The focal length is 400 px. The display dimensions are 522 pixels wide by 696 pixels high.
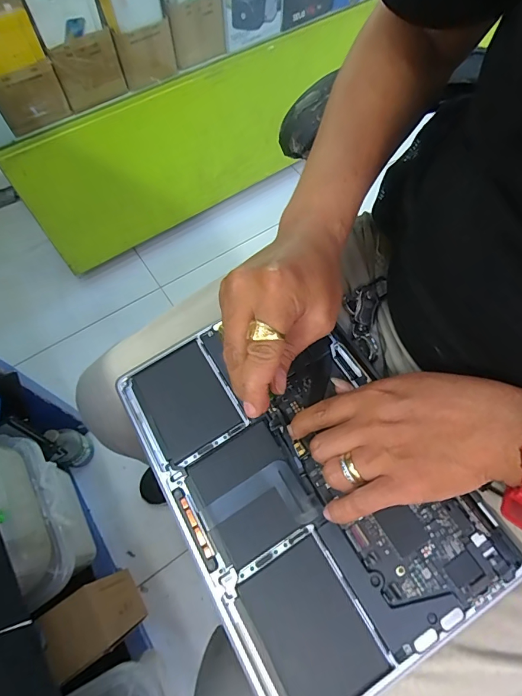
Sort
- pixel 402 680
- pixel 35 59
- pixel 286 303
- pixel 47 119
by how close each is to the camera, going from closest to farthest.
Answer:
pixel 286 303, pixel 402 680, pixel 35 59, pixel 47 119

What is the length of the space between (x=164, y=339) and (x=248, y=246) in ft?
2.767

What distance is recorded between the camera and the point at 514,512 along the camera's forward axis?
0.835 feet

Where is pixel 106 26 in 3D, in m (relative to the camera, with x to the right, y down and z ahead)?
(-0.273, -0.566, 0.650)

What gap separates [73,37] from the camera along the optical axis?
0.635 meters

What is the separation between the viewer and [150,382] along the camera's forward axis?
1.239ft

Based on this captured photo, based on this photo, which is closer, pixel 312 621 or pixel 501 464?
pixel 501 464

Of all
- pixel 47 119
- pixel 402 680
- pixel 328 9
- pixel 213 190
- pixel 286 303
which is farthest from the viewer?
pixel 213 190

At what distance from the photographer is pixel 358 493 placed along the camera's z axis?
26.8cm

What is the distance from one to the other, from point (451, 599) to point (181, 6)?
96.1 centimetres

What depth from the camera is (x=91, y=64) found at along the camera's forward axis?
68.5cm

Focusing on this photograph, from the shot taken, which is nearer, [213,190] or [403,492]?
[403,492]

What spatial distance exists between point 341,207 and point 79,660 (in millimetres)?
617

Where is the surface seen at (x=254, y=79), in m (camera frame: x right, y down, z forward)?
(-0.015, -0.657, 0.917)

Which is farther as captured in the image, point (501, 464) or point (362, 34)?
point (362, 34)

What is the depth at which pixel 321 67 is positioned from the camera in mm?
993

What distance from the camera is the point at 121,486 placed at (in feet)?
2.987

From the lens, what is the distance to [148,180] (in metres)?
0.970

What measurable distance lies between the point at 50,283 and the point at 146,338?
83.4cm

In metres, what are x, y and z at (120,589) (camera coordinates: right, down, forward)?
(-0.220, 0.374, 0.649)

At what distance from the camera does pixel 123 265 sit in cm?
113.5

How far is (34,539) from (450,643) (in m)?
0.516

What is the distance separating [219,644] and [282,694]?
10.2cm
